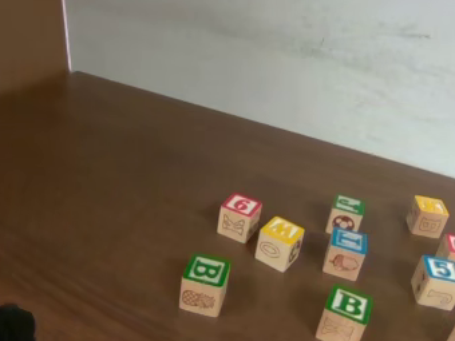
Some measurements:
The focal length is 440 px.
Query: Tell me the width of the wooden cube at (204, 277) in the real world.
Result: 3.1 centimetres
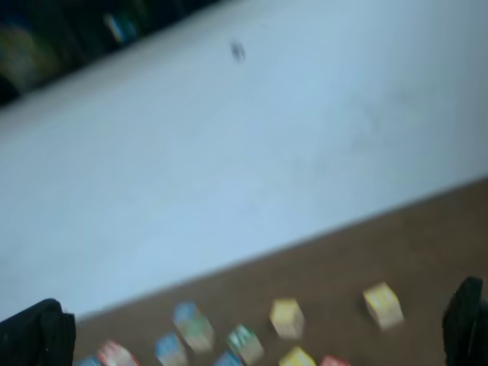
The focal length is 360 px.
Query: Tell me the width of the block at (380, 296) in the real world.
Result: 3.5 centimetres
